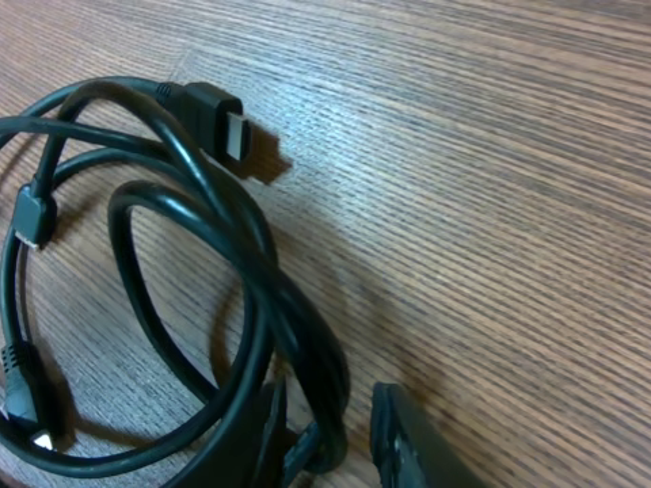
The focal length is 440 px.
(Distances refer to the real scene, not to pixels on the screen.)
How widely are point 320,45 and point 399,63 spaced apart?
0.031m

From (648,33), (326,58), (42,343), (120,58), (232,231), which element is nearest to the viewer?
(232,231)

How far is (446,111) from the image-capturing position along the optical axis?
0.131 m

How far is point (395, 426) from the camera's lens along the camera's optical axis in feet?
0.263

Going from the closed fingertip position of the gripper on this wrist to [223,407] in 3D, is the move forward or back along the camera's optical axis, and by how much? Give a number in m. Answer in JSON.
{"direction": "forward", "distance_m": 0.023}

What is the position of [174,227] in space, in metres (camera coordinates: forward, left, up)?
(0.161, 0.055, 0.006)

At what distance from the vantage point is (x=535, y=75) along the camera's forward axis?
0.123 meters

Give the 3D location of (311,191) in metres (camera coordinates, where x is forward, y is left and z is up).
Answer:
(0.142, 0.005, 0.017)

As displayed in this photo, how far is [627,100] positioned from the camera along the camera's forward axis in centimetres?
11.2

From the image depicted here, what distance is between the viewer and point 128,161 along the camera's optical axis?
177mm

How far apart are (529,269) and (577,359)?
2.4 centimetres

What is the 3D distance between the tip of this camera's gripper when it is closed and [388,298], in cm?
3.9

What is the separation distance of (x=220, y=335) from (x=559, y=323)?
0.099 meters

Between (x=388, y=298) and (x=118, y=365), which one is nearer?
(x=388, y=298)

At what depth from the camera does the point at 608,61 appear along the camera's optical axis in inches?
4.58

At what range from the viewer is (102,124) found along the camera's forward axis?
0.188 m

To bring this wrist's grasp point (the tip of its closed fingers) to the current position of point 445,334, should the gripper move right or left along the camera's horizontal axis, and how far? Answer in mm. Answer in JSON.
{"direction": "right", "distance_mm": 30}

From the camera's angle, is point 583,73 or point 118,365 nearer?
point 583,73

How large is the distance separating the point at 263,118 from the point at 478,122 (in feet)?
0.240

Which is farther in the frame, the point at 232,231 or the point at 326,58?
the point at 326,58

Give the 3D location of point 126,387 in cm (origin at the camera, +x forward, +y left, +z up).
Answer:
(15.2, 6.9, -4.9)

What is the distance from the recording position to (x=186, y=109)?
15.0 centimetres

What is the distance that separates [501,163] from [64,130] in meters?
0.137

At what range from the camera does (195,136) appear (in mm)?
152

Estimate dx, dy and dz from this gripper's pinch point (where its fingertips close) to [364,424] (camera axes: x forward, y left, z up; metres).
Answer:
(0.025, -0.009, -0.015)

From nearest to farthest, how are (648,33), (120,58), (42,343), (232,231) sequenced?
(232,231) → (648,33) → (42,343) → (120,58)

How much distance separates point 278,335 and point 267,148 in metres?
0.081
